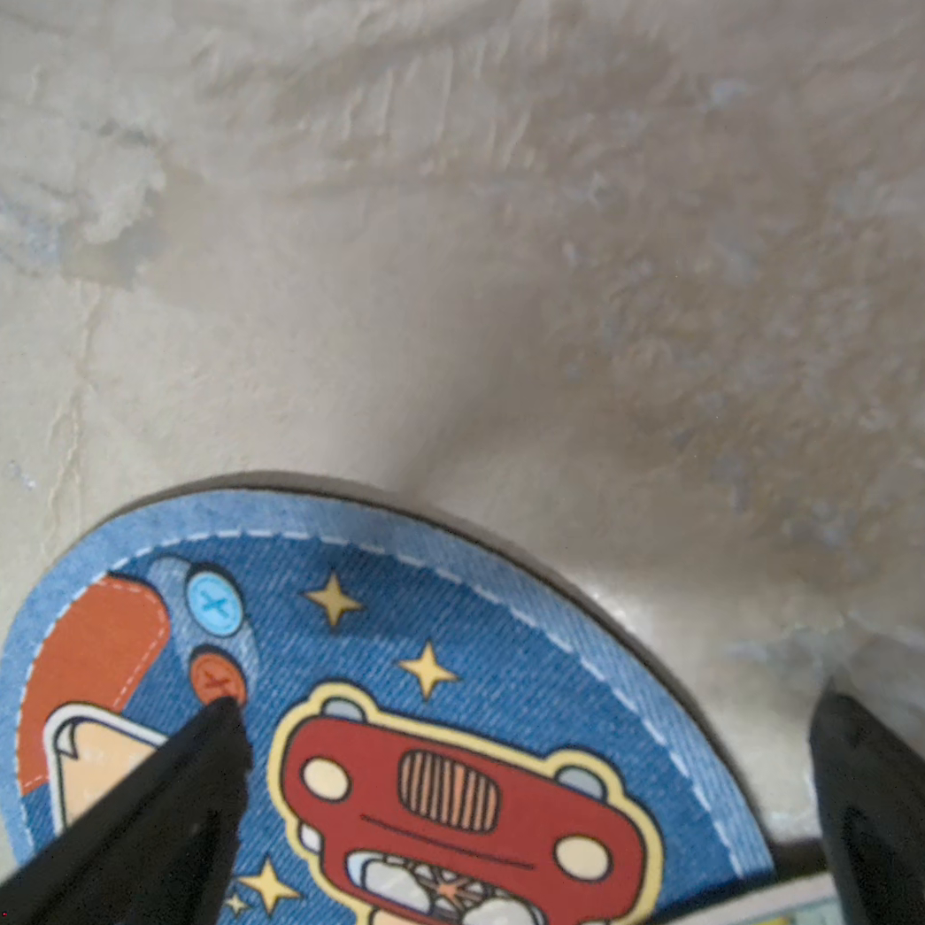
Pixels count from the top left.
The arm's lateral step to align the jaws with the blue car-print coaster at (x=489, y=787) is 0.8 cm to the left.
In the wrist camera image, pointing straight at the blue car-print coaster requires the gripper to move down.
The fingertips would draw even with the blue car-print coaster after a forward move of 0.9 cm.
